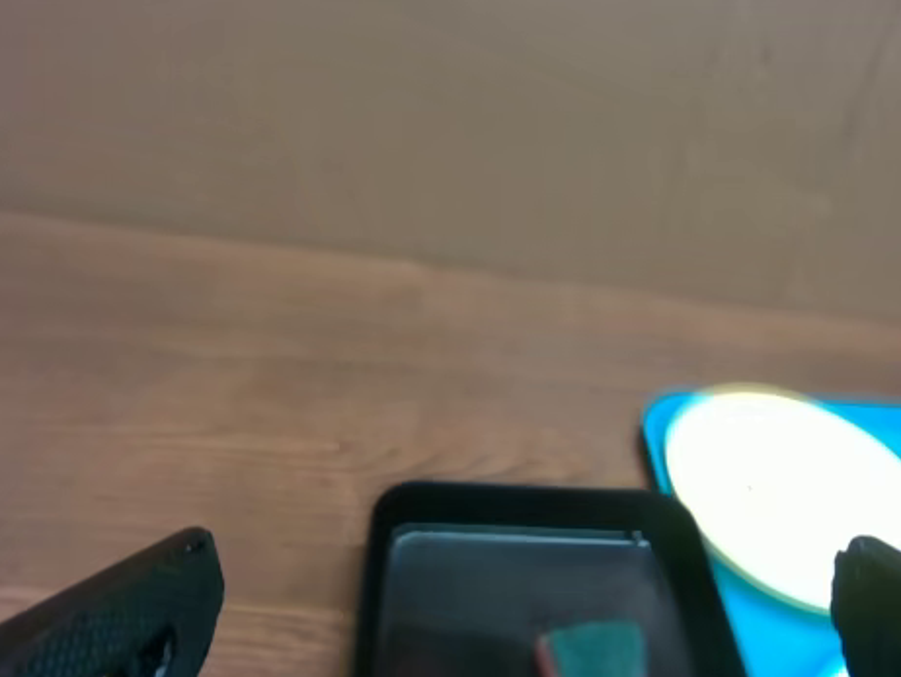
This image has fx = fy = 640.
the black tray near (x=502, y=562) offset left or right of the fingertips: left by 16 mm
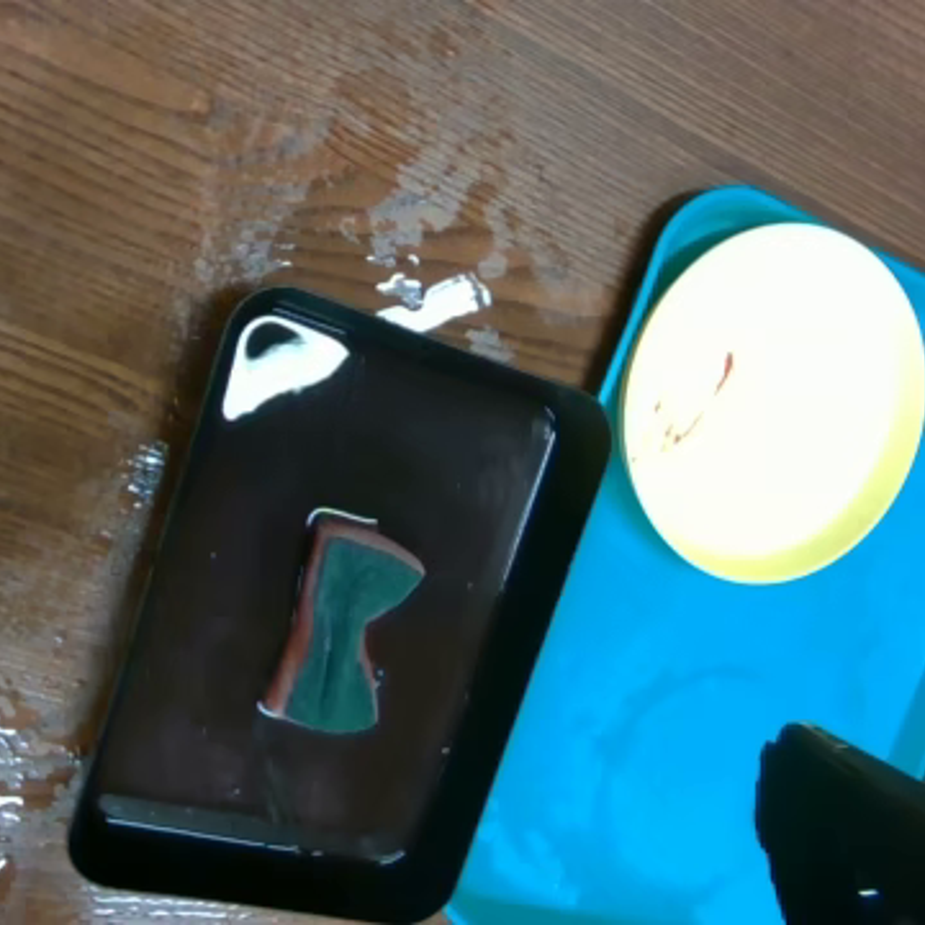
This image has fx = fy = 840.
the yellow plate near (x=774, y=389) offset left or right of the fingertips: right by 225 mm
